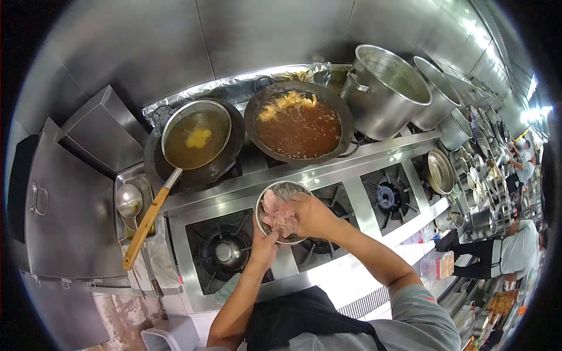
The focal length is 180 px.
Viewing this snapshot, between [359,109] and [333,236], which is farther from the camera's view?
[359,109]

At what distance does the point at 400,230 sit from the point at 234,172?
31.66 inches

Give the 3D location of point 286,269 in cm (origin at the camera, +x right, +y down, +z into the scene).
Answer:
(2.2, 33.4, 64.6)

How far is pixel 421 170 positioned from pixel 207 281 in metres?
1.24

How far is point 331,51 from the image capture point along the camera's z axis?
2.184 feet

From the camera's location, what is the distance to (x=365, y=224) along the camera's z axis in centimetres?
71.6

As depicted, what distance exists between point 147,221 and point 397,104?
0.95 m

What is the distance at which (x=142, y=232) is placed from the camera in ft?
1.23

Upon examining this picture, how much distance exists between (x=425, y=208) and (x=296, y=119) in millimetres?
851

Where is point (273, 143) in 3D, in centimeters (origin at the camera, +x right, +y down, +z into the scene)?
(-2.2, -13.8, 61.6)

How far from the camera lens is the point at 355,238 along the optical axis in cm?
34.2

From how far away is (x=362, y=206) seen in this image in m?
0.74

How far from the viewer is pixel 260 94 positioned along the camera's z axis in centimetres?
67.3

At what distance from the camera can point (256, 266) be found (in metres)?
0.37

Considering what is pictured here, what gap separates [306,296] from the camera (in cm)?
58.0

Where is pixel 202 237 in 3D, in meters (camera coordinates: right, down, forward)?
(-0.323, 0.224, 0.670)

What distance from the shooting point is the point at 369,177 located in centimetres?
79.1

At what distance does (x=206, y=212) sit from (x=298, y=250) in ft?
1.35

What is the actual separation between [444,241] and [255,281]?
2.39 metres
